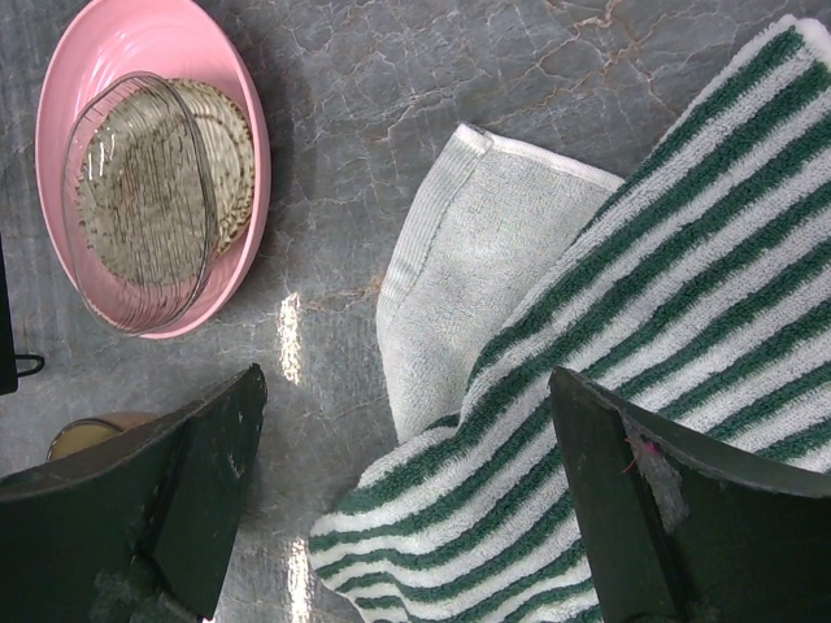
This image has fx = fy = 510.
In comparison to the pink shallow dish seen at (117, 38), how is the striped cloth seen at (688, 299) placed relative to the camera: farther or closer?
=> closer
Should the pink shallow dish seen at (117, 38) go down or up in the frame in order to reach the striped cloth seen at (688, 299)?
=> down
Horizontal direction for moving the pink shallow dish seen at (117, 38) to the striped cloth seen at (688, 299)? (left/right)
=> right
